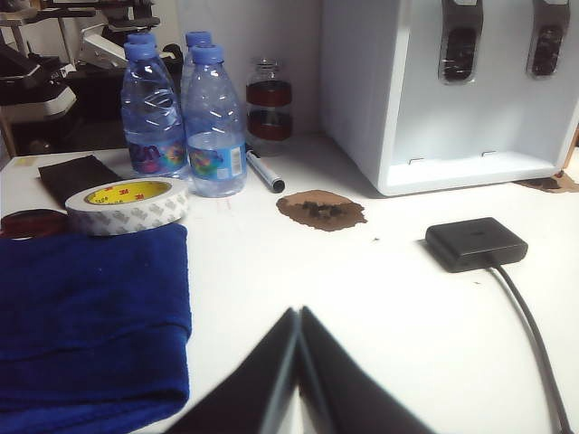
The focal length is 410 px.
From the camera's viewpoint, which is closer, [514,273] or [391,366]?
[391,366]

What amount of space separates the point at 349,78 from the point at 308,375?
0.500 m

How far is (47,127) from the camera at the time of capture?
7.534 ft

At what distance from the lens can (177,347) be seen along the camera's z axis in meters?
0.285

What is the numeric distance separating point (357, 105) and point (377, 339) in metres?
0.307

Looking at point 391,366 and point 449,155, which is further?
point 449,155

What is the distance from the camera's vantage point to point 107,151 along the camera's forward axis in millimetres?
604

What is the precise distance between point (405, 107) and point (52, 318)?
39.9 cm

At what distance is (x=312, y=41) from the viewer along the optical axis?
0.605 meters

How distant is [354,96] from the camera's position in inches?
20.39

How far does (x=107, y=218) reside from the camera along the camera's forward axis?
1.254 feet

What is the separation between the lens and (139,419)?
0.826ft

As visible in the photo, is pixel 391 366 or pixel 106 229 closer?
pixel 391 366

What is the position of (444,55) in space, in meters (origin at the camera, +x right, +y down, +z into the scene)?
(0.147, -0.163, 0.412)

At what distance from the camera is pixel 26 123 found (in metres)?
2.253

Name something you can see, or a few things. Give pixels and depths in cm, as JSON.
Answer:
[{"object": "tape roll", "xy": [128, 204], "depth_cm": 38.8}, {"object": "blue cloth", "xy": [86, 316], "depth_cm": 30.5}, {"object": "box", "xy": [475, 242], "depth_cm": 37.1}]

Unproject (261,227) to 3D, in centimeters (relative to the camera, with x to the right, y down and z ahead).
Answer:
(-3.9, 0.9, 43.6)

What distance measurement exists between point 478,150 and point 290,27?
311 mm
